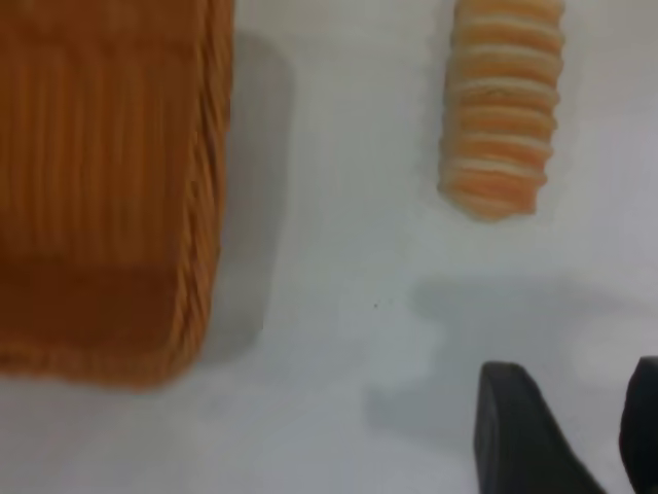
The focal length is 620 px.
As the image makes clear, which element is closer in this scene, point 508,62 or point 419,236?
point 508,62

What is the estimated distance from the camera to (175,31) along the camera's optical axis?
376mm

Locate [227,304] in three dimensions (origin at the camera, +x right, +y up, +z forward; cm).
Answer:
(-6.0, -3.2, 38.8)

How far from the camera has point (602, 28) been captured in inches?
15.17

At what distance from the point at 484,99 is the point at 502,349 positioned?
144 millimetres

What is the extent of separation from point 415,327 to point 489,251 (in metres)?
0.06

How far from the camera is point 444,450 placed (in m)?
0.37

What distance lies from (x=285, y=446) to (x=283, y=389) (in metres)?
0.03

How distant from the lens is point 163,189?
1.270 ft

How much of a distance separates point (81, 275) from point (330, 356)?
15.8 centimetres

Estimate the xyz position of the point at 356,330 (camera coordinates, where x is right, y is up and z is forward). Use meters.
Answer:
(0.020, -0.048, 0.379)

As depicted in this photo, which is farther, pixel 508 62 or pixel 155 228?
pixel 155 228

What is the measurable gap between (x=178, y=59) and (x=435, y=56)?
0.16 metres

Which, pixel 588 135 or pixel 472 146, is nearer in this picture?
pixel 472 146

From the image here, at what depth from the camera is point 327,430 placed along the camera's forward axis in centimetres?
37.4

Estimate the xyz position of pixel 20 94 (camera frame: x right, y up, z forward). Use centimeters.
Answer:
(-19.3, 10.0, 40.2)

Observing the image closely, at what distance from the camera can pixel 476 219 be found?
37.9cm

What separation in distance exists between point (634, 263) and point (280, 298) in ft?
0.69

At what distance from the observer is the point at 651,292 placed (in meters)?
0.36

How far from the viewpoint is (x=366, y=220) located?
0.39 meters

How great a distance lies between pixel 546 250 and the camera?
37.3 cm
